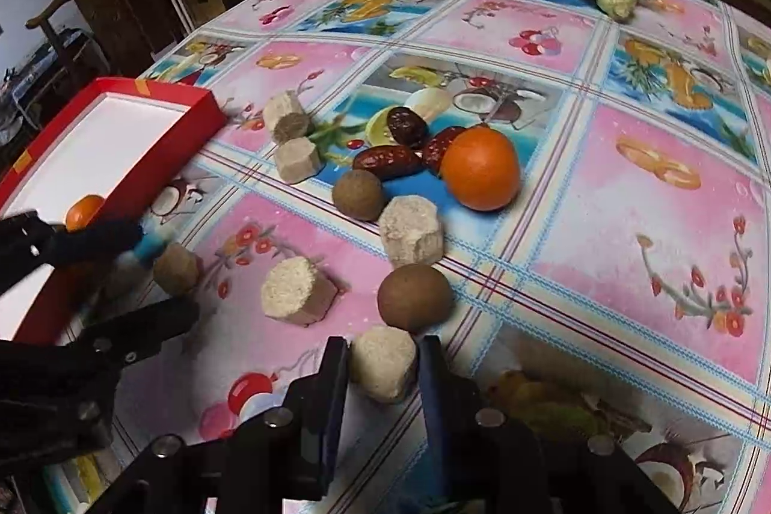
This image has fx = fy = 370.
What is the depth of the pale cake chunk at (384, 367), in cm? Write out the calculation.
Actual span ≈ 2.6 cm
Endpoints: (384, 325), (384, 403)
Apparent span = 403 - 325 = 78 px
Distance = focal length × actual span / apparent span = 370 × 2.6 / 78 = 12.3 cm
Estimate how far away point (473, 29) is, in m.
0.25
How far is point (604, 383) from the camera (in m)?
0.11
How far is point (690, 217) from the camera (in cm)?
13.1
